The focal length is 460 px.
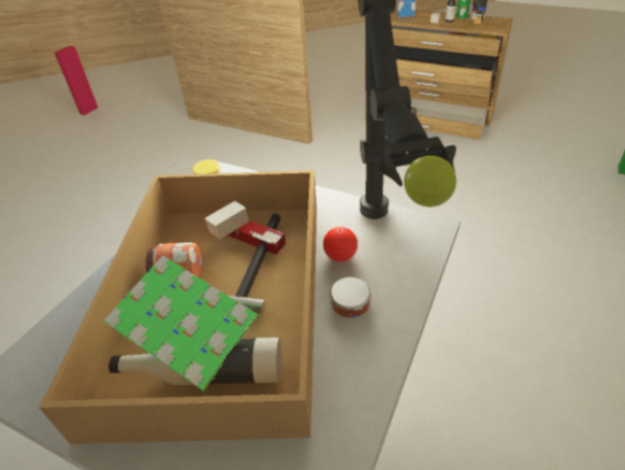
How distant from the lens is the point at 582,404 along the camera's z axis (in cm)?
142.0

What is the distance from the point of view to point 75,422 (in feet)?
2.510

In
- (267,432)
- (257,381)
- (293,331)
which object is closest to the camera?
(267,432)

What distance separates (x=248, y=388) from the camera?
33.93 inches

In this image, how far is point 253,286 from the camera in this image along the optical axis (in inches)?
40.92

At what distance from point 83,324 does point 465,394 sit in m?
1.135

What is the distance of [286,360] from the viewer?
0.898m

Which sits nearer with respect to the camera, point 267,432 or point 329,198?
point 267,432

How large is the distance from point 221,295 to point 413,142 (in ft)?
1.447

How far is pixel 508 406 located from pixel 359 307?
80.3 cm

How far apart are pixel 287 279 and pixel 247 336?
16.2 cm

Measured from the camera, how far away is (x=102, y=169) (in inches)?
100.65

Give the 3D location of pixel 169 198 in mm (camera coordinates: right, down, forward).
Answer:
(-368, -95, 1213)

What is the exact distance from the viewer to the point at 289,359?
0.899m

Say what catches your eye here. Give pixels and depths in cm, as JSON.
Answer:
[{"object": "block", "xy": [227, 219], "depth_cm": 109.9}, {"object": "can", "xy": [350, 297], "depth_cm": 95.7}, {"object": "book", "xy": [182, 321], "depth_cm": 85.0}, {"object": "hammer", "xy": [253, 272], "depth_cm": 104.0}]

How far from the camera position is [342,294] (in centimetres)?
96.5

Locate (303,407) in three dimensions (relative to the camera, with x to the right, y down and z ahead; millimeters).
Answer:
(-13, 259, 725)
